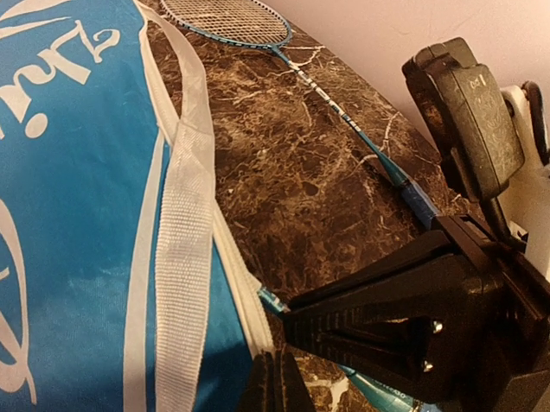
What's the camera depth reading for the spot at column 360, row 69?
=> about 52.7 centimeters
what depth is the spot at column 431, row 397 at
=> about 9.4 centimeters
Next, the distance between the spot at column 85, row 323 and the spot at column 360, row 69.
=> about 58.5 centimeters
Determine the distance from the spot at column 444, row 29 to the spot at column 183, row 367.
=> about 57.0 centimeters
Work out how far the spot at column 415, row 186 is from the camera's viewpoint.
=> about 31.9 centimeters
